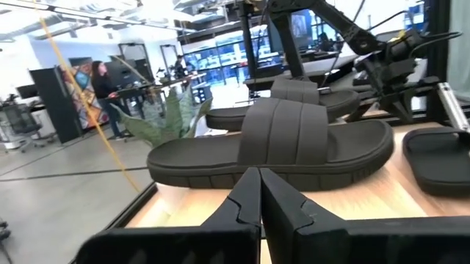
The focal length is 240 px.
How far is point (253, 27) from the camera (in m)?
1.197
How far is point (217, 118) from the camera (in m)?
0.427
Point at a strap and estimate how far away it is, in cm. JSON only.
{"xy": [299, 91], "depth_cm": 37.6}
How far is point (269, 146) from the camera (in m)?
0.203
